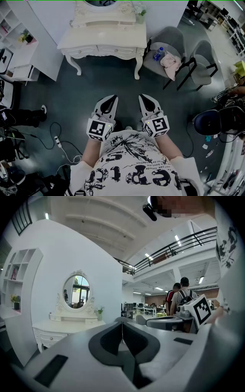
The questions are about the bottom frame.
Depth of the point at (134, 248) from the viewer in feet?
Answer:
12.5 feet
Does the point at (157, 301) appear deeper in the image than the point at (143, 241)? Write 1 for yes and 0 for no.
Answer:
1
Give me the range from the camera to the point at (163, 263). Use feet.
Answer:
6.9 feet
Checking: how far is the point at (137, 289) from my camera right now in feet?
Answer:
17.3 feet
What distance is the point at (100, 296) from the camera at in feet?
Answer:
3.5 feet
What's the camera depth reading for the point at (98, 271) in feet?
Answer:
3.5 feet
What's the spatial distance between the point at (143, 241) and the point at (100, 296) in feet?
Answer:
14.7 feet
